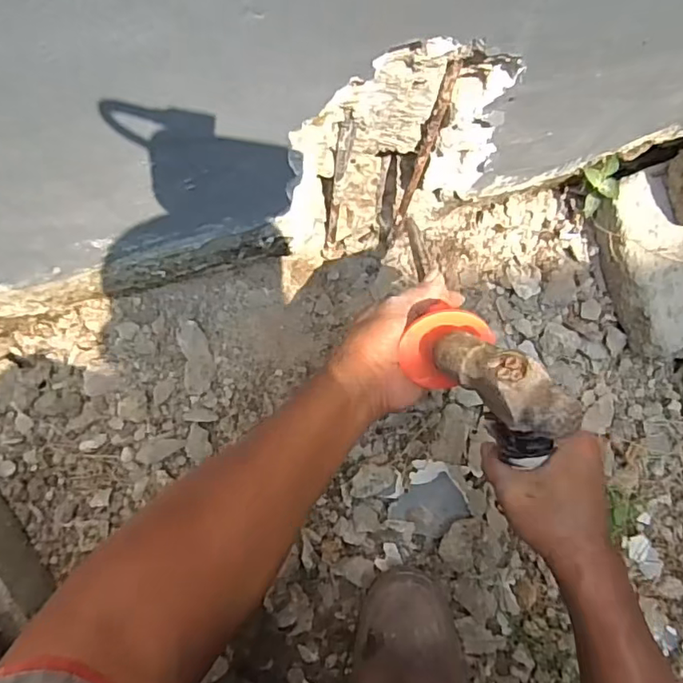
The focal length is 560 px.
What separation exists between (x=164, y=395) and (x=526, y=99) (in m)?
0.429

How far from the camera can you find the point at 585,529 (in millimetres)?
378

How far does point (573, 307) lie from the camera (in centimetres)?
65.0

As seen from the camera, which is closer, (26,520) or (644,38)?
(644,38)

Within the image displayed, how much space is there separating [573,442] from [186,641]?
0.280 meters

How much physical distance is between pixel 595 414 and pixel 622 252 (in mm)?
189

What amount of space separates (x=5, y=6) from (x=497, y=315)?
530 mm

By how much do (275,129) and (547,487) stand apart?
1.002 feet

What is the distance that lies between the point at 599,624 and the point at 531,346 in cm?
33.6

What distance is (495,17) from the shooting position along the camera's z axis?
30.9cm

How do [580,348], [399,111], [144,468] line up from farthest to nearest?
[580,348], [144,468], [399,111]

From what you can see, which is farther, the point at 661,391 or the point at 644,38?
the point at 661,391

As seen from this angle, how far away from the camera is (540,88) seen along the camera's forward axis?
0.390 metres

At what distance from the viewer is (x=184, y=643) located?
0.286 meters

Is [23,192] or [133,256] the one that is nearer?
[23,192]

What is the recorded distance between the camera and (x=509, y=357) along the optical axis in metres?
0.366

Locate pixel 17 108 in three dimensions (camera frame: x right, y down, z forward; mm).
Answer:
(-156, -113, 293)

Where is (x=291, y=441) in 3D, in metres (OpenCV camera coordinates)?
(-0.031, 0.065, 0.370)

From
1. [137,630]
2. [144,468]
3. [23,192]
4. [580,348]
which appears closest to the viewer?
[137,630]

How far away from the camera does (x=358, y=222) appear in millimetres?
679

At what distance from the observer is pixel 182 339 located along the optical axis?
0.597 m

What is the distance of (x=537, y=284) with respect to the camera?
2.129ft

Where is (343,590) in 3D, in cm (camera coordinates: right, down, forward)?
(0.5, 26.6, 59.5)
